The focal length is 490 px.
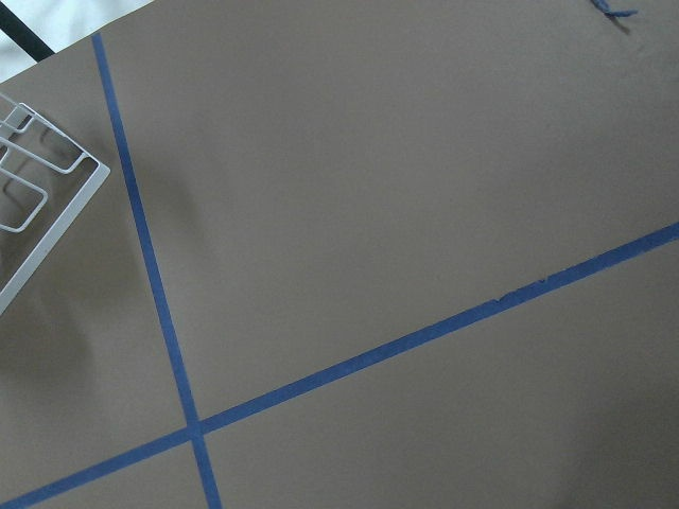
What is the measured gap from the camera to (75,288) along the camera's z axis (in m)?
0.42

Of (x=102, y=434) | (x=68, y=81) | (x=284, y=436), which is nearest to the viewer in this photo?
(x=284, y=436)

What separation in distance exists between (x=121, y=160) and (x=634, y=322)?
41.7 cm

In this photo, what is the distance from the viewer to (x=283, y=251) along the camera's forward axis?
381 mm

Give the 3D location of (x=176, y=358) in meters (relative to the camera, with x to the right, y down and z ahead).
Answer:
(-0.127, 0.079, 0.384)

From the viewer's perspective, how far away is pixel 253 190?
1.303 ft

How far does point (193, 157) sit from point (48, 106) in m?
0.17

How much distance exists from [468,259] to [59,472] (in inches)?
14.04

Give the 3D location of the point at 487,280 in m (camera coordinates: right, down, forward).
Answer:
(0.102, 0.016, 0.342)

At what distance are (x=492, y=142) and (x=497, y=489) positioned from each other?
237mm

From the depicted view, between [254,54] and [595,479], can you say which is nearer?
[595,479]

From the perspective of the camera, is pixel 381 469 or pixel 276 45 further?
pixel 276 45

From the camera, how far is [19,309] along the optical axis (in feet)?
1.40

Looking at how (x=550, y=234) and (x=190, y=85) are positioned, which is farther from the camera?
(x=190, y=85)

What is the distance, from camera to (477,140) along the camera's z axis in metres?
0.36

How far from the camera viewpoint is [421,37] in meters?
0.39

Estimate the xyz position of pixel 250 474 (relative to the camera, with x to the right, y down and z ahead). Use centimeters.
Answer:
(-6.4, 15.6, 35.4)

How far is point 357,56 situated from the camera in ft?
1.31

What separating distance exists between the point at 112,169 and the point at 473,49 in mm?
316

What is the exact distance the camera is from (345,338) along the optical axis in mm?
357

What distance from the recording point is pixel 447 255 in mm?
352

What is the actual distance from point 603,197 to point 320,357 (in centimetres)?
22.5

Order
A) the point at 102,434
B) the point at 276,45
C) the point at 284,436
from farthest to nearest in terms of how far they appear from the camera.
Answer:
the point at 276,45 → the point at 102,434 → the point at 284,436
